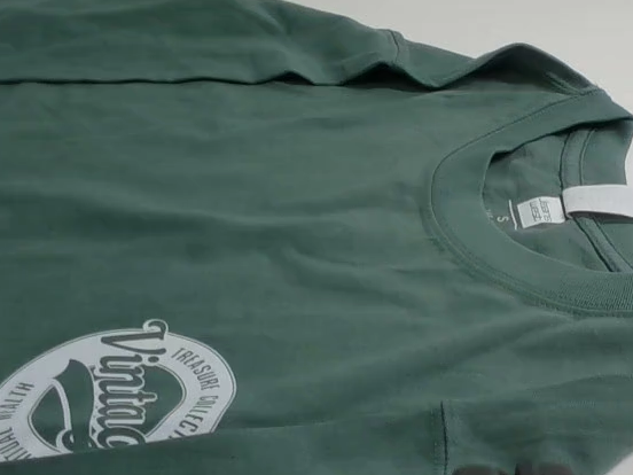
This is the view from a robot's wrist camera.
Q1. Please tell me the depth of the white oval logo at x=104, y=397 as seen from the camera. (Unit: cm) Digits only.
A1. 31.7

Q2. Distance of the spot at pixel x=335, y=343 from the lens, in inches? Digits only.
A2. 13.1

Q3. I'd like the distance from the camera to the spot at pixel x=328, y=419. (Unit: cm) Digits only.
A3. 30.1

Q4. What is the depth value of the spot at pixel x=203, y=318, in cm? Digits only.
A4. 34.6

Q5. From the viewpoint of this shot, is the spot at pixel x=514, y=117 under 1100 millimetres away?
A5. yes

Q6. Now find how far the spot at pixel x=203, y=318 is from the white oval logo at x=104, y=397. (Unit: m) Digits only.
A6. 0.043

